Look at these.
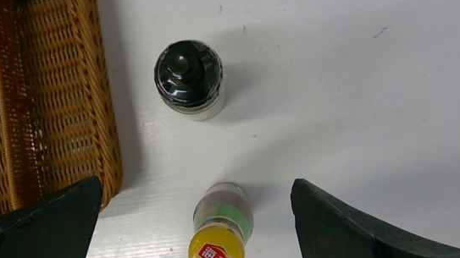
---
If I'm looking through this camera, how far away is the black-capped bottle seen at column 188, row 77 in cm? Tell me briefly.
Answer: Looks like 25.4 cm.
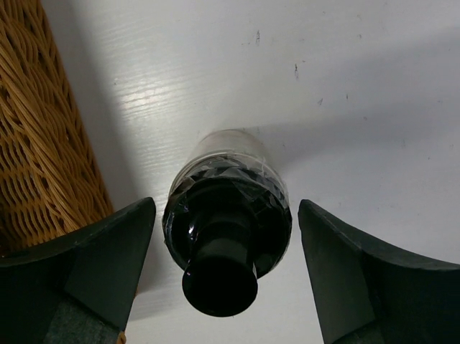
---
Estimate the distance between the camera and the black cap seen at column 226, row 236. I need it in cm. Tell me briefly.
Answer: 9.5 cm, roughly.
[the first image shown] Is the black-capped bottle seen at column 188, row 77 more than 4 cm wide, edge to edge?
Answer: yes
